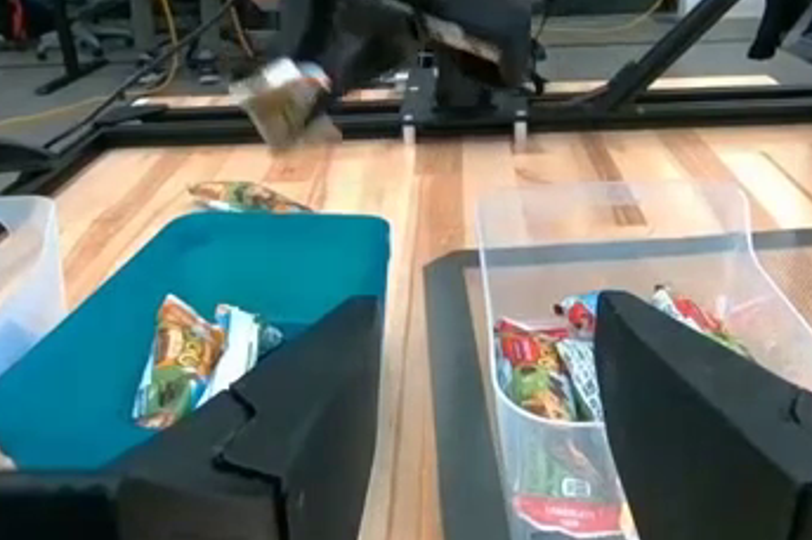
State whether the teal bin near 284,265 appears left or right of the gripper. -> left
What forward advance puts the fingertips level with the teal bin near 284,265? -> 302mm
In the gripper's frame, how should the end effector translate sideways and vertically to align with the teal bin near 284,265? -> left by 91mm and down by 130mm
